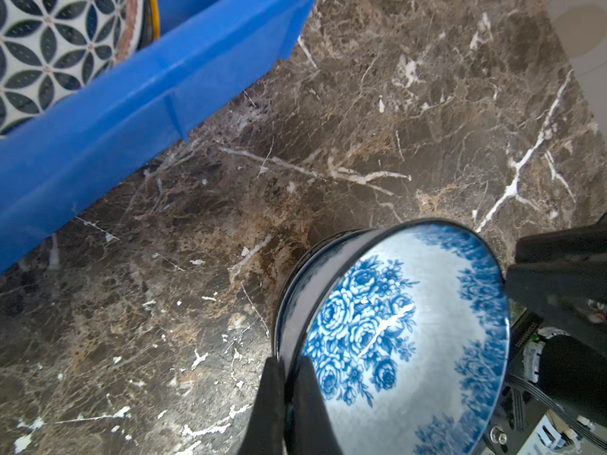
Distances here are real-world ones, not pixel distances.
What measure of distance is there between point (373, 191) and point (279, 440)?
0.202m

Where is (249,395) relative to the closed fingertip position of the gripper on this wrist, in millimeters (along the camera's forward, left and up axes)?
(101, 35, -70)

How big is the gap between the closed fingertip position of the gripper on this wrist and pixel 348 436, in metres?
0.065

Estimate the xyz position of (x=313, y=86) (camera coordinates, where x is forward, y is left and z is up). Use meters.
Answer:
(0.218, -0.007, 0.112)

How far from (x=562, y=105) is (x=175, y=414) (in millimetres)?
488

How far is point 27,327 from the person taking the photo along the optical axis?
0.151 m

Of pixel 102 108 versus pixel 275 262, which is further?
pixel 275 262

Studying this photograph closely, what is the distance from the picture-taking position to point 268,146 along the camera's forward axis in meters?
0.205

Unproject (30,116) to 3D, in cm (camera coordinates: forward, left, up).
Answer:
(12.8, 14.8, 5.7)

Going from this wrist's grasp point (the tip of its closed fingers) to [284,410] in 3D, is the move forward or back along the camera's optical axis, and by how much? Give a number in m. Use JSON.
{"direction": "back", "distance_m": 0.021}

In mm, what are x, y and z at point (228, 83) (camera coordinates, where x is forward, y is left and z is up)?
(163, 50, 88)

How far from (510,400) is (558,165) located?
245 mm

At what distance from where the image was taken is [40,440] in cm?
15.2

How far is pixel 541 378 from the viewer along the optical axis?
26.4 centimetres

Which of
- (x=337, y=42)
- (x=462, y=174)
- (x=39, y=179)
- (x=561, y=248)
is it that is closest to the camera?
(x=39, y=179)

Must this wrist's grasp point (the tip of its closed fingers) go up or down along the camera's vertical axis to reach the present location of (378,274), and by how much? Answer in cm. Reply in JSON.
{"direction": "up", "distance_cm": 2.7}

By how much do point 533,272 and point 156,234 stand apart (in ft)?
0.695

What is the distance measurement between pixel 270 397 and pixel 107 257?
6.27 inches

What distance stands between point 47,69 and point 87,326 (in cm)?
14.7

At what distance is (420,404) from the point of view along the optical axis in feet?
0.465

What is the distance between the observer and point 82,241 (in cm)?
16.2

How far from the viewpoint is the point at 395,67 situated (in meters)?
0.245

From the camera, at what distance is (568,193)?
0.315 meters

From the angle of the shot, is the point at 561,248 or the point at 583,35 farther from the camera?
the point at 583,35

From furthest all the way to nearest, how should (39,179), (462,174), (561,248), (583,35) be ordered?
(583,35), (462,174), (561,248), (39,179)

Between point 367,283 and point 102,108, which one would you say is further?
point 367,283

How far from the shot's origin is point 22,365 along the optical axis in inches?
5.90
